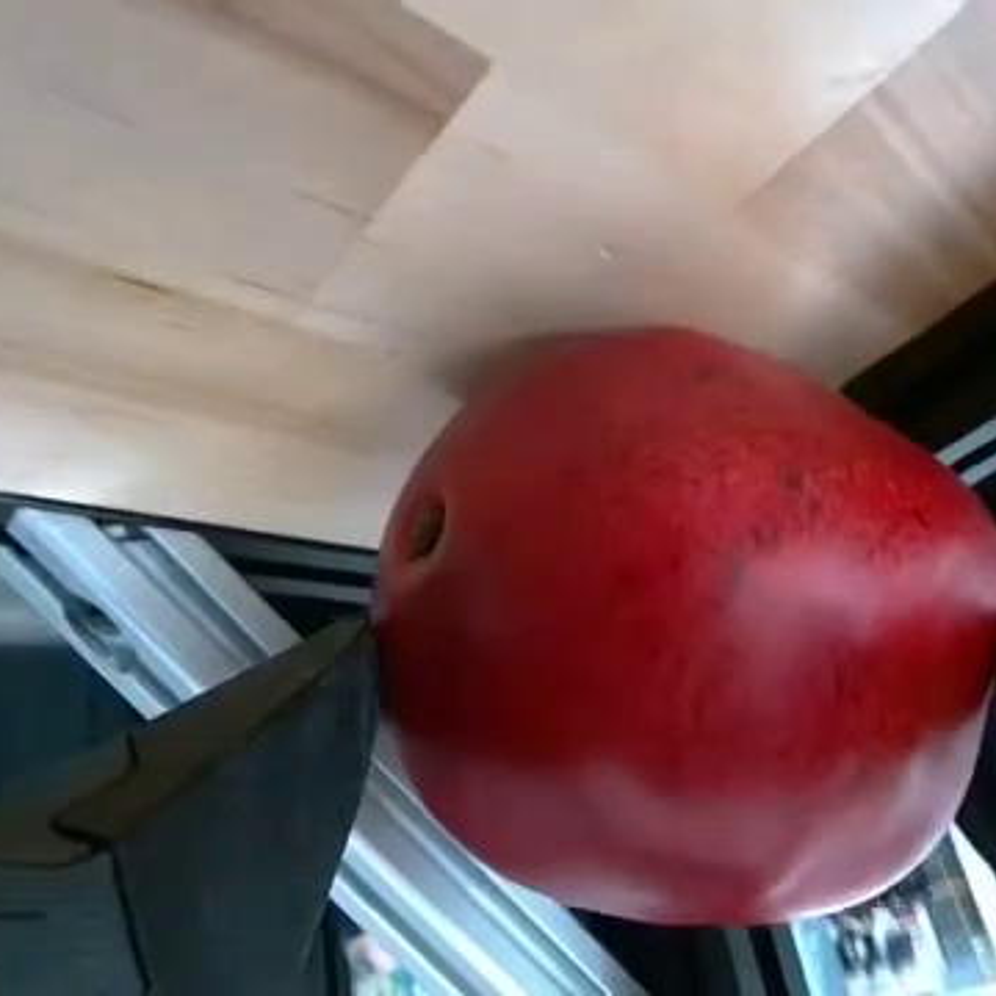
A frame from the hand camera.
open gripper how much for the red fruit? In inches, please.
Roughly 2.9 inches.
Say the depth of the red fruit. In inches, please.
Roughly 3.7 inches.
